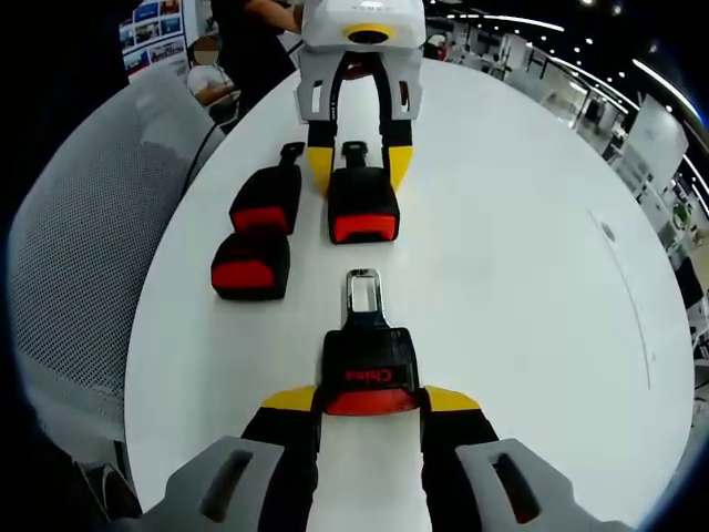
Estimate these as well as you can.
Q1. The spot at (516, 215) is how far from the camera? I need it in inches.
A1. 8.5 in

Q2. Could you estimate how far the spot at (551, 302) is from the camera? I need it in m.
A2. 0.164 m

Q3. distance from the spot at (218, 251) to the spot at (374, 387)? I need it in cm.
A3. 13.5 cm

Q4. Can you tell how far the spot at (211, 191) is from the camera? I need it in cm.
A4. 22.1 cm

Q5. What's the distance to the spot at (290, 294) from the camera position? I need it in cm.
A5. 16.2 cm

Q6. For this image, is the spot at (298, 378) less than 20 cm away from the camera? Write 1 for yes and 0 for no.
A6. 1

